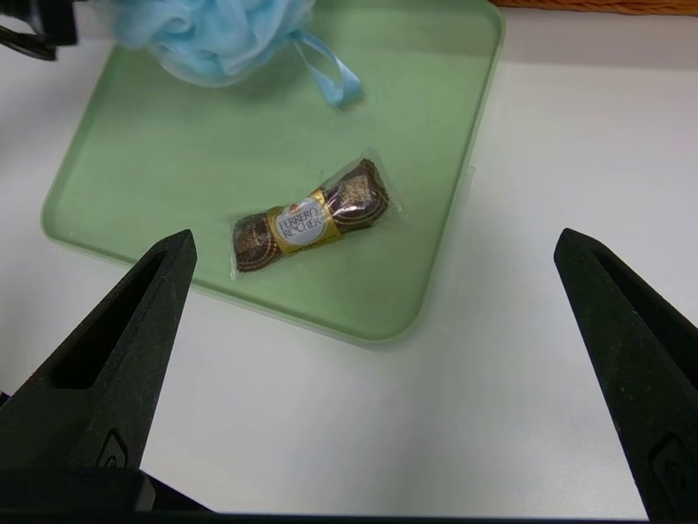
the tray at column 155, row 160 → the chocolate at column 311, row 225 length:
20.1 cm
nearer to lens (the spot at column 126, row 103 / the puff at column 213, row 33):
The puff at column 213, row 33
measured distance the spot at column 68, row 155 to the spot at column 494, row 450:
46.0 cm
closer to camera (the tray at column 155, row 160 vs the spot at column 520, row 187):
The spot at column 520, row 187
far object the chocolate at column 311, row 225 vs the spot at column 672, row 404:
The chocolate at column 311, row 225
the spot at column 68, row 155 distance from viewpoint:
45.8 cm
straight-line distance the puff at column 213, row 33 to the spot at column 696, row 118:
30.7 cm
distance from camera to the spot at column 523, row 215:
31.3 cm
